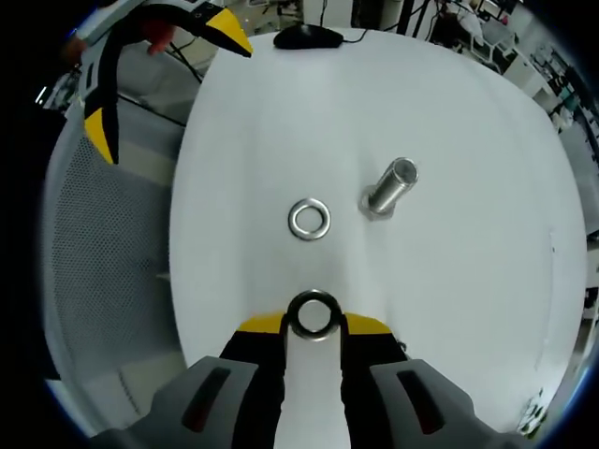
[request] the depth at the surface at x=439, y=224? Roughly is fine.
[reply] 16 cm.
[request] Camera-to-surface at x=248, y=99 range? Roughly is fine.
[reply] 20 cm.
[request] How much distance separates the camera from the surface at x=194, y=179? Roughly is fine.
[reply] 19 cm.
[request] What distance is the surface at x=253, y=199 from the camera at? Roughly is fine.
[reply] 18 cm.
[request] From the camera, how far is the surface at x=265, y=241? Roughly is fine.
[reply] 17 cm.
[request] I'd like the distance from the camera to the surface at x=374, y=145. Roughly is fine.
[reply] 18 cm.
